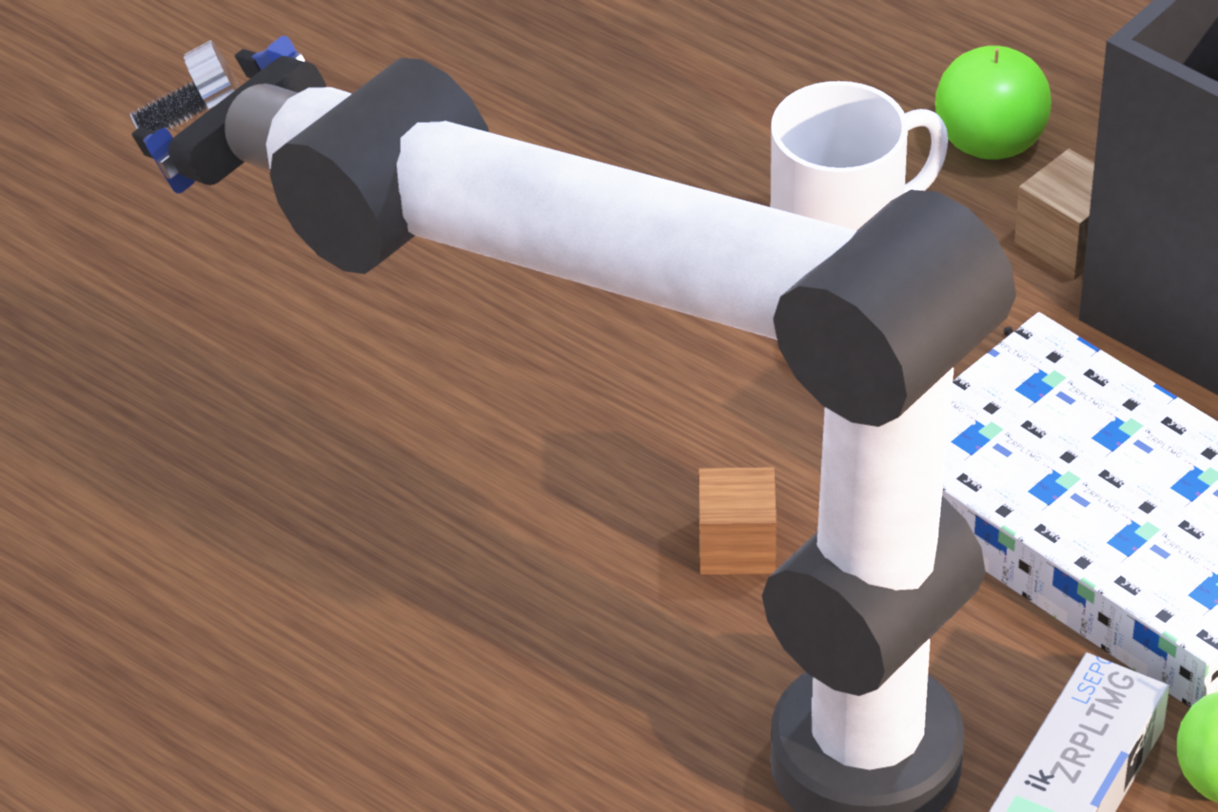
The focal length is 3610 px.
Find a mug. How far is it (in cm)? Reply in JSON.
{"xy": [846, 152], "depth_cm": 222.4}
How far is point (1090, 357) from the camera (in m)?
2.10
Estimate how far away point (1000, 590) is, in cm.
203.4
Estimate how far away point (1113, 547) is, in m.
2.00
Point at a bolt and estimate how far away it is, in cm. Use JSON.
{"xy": [191, 96], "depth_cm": 201.9}
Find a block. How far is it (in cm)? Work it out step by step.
Location: (1056, 213)
Opposite edges: (1047, 264), (1058, 156)
Size in the image = √((1058 - 1047)² + (264 - 156)²) = 109 px
Real size ≈ 6.6 cm
Distance = focal length × real size / size in the image = 3610 × 6.6 / 109 = 218.6 cm
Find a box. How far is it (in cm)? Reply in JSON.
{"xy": [1092, 499], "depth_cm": 202.1}
